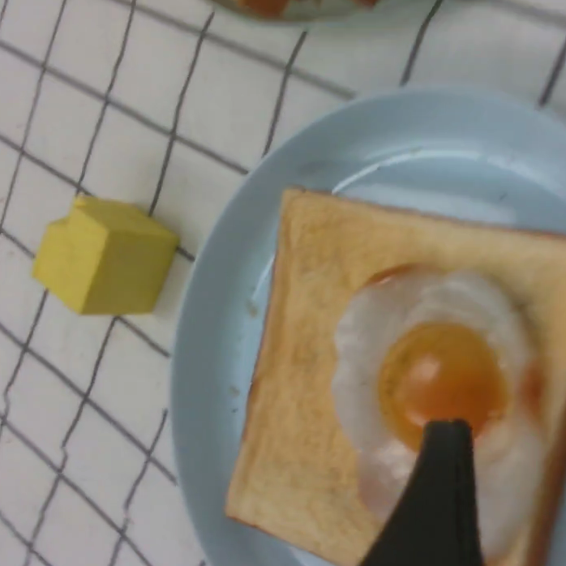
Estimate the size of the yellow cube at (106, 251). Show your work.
True span ≈ 4.9 cm
Edges: (82, 313), (125, 203)
Span in the image = √((125 − 82)² + (313 − 203)²) = 118 px
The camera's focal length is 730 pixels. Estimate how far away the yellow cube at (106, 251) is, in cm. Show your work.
Depth = focal length × true span / span in the image = 730 × 4.9 / 118 = 30.3 cm
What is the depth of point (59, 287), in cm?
28.8
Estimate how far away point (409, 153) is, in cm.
24.3
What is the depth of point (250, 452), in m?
0.26
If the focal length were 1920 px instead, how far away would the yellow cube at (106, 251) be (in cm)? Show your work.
Depth = focal length × true span / span in the image = 1920 × 4.9 / 118 = 79.7 cm
